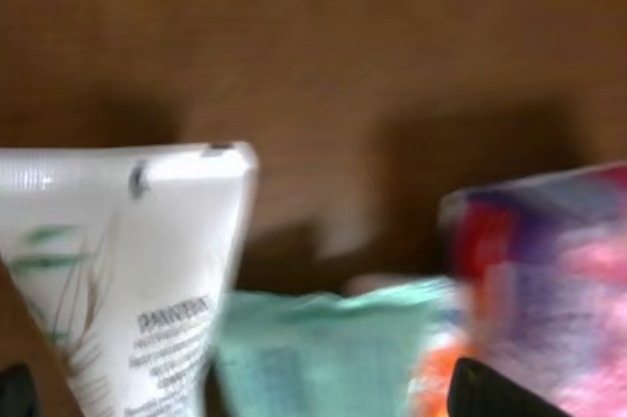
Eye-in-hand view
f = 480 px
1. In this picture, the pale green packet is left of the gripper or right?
The side of the gripper that the pale green packet is on is the right.
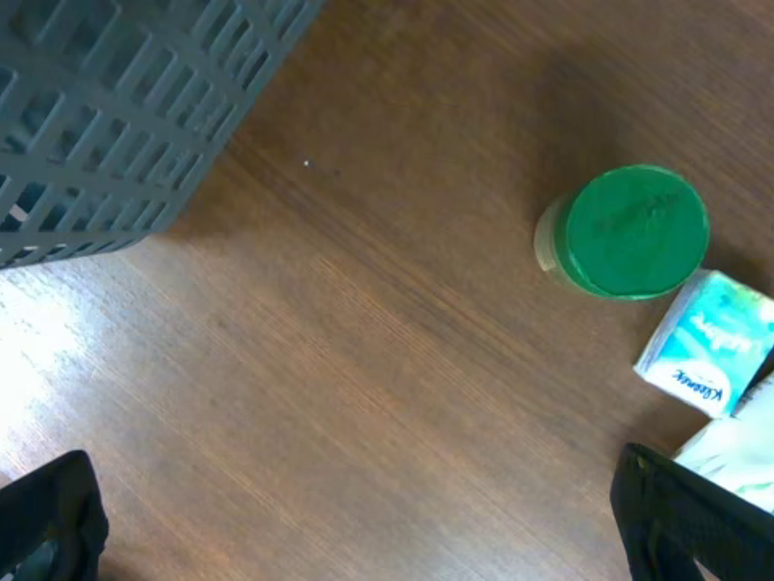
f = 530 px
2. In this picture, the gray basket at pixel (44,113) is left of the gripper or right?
The side of the gripper that the gray basket is on is the left.
